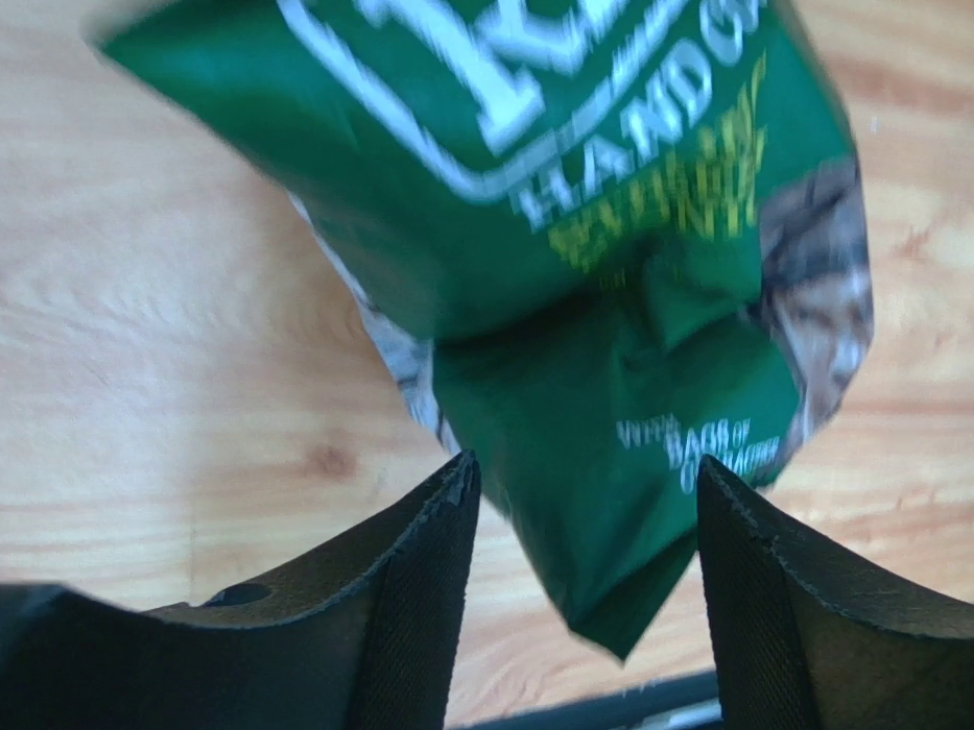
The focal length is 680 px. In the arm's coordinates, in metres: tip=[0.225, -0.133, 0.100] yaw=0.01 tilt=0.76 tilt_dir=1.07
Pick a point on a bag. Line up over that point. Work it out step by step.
Bag: at (564, 165)
Going straight down, the gripper lands at: (571, 456)
Gap right in the image ≈ -0.006 m
Gap up in the image ≈ 0.063 m
Image right, in the arm's axes = (cos(yaw), sin(yaw)) = (cos(0.01), sin(0.01)) = (1.000, 0.010)
Image up, in the arm's axes = (-sin(yaw), cos(yaw)) = (-0.010, 1.000)
Move = gap right × image right + gap up × image up = -0.006 × (1.000, 0.010) + 0.063 × (-0.010, 1.000) = (-0.007, 0.063) m
Target = tip + move = (0.225, -0.133) + (-0.007, 0.063) = (0.218, -0.070) m
Distance to move = √((-0.007)² + 0.063²) = 0.063 m
Lined up before the move (within 0.02 m)? 0.063 ≥ 0.02, so no
